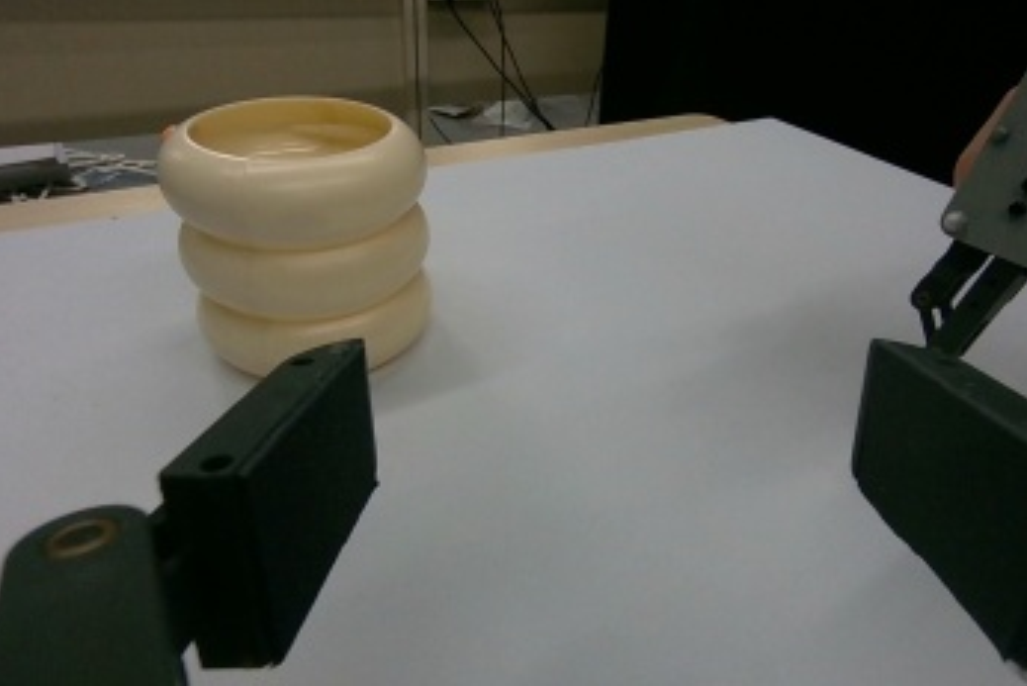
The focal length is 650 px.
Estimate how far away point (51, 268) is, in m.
0.331
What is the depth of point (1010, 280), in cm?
22.3
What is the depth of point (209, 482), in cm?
6.3
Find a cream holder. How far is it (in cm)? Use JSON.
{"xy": [289, 173], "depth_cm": 22.4}
